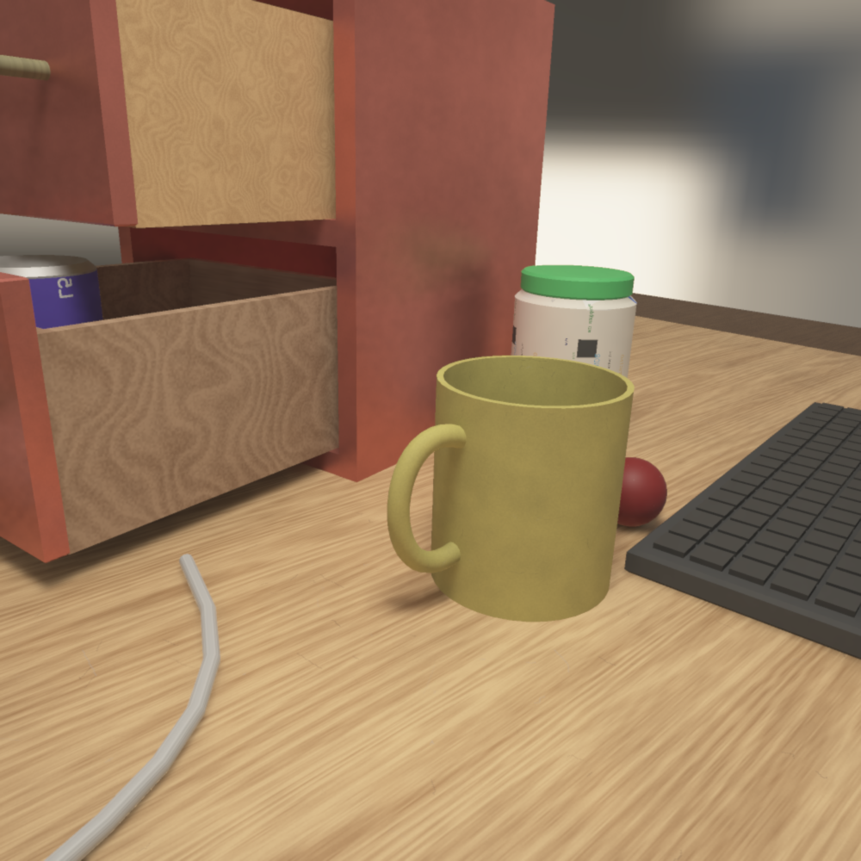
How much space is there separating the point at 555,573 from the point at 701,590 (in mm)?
79

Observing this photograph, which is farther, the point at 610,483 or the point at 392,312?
the point at 392,312

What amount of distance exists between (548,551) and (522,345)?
0.239 meters

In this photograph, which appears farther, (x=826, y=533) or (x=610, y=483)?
(x=826, y=533)

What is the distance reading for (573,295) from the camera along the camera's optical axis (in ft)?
1.639

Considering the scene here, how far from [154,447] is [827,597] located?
1.072 ft

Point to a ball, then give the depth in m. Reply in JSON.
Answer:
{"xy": [641, 492], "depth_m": 0.404}

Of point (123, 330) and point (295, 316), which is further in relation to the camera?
point (295, 316)

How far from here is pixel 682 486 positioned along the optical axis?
48.4 centimetres

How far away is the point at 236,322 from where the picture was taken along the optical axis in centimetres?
39.8

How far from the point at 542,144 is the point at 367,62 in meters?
0.213

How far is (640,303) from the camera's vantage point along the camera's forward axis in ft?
16.225

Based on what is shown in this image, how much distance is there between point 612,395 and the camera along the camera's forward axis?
1.169 feet

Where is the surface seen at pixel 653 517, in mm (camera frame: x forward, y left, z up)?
(414, -125, -49)

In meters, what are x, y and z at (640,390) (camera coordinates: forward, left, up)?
(0.700, -0.200, 0.038)

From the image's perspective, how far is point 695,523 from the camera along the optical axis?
39.6 cm

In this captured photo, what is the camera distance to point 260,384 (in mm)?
422

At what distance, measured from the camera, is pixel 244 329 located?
0.404m
